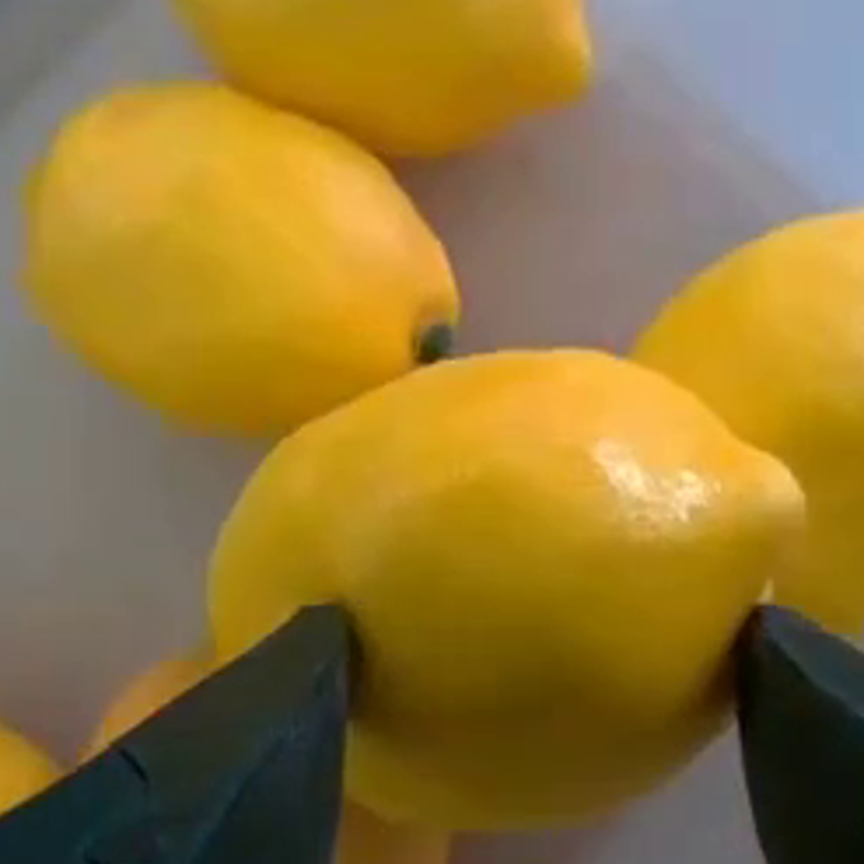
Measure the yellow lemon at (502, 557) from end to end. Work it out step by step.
True size ≈ 5.3 cm
Endpoints: (385, 816), (595, 354)
Size in pixels = √((595 − 385)² + (816 − 354)²) = 507 px
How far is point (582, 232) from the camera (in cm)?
19.1
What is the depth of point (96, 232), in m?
0.154
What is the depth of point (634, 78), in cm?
19.2
